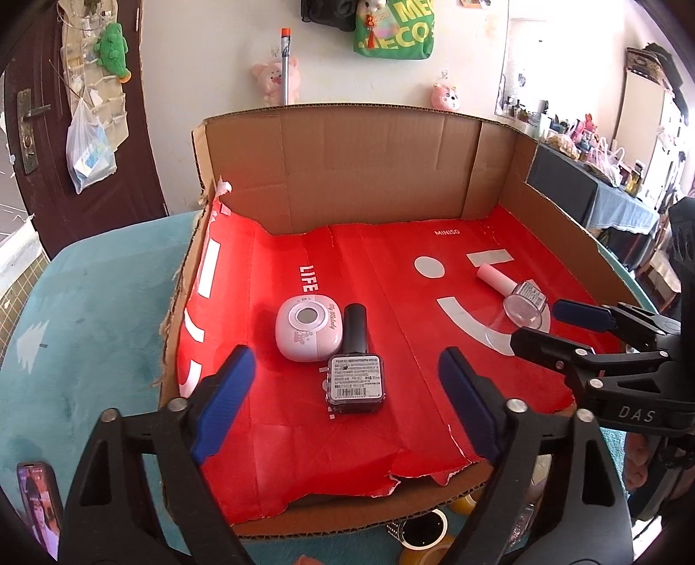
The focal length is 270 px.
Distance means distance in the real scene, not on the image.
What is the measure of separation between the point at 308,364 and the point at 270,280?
0.086 meters

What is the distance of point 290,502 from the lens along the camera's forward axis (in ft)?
0.334

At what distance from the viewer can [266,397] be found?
149mm

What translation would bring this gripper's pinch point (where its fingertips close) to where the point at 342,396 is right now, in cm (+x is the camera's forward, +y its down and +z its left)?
(1.1, 3.2, 0.1)

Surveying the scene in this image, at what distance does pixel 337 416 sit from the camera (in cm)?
15.1

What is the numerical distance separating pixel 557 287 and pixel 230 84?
1.283 m

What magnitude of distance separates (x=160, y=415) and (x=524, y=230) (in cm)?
37.7

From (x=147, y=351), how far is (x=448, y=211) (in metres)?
0.356

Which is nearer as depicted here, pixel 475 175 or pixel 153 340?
pixel 153 340

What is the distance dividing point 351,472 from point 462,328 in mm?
139

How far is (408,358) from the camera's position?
0.594 feet

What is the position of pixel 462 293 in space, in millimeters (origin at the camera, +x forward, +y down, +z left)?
(233, 15, -109)

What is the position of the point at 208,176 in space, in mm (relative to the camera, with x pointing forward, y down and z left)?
(204, -90, 121)

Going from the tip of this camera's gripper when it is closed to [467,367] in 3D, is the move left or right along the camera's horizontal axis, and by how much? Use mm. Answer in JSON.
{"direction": "right", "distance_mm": 46}

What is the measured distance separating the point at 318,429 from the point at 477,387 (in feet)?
0.345

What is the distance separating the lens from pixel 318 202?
0.269 m

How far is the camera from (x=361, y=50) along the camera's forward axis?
75.3cm

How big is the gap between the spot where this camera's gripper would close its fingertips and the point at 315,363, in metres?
0.056

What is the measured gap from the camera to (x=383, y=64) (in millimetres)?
883

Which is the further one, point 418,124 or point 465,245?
point 465,245

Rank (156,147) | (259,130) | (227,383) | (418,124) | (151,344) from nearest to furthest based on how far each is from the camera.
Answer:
(227,383) < (151,344) < (259,130) < (418,124) < (156,147)

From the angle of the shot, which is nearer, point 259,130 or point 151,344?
point 151,344

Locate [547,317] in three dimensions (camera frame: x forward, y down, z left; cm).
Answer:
(21.2, 4.0, -20.4)

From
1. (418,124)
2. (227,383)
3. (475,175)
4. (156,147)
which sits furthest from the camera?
(156,147)

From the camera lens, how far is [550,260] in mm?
245

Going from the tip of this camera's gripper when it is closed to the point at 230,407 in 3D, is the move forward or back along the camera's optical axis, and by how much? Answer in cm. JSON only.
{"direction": "back", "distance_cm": 4.9}

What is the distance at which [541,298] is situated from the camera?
0.665 ft
